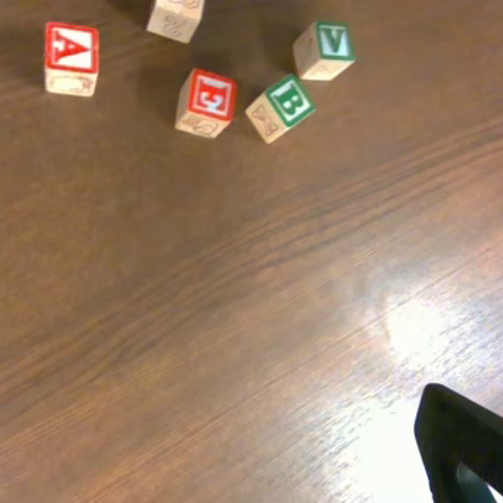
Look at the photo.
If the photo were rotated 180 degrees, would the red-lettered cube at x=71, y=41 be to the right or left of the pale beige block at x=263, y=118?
Right.

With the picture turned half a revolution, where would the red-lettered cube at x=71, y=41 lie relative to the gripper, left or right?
Right.

